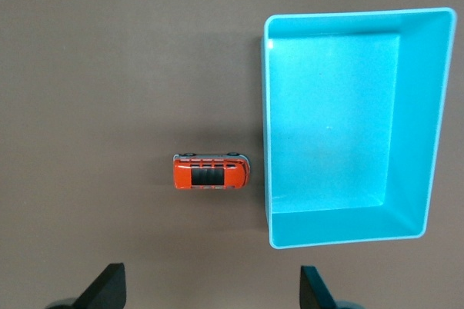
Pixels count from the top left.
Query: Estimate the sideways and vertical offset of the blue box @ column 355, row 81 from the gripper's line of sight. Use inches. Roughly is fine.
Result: right by 8 / up by 6
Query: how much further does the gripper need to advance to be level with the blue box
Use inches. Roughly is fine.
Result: 13
